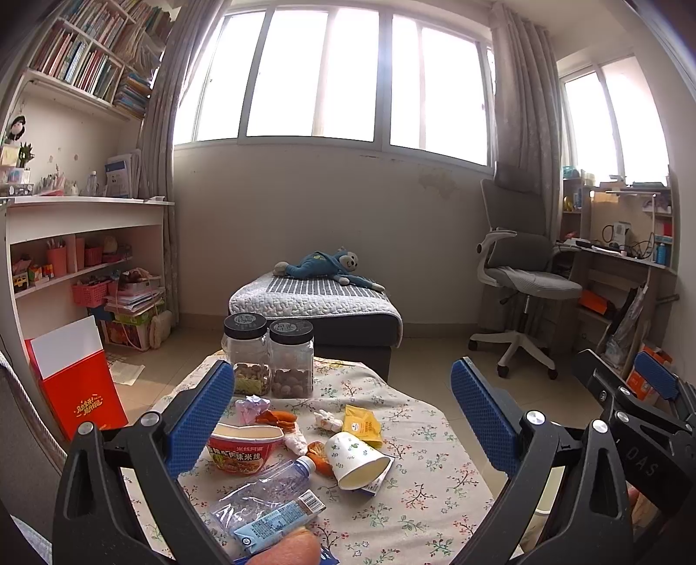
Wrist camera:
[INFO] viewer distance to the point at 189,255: 1353 millimeters
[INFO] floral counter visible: Yes
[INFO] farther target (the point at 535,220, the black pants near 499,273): Black pants not visible
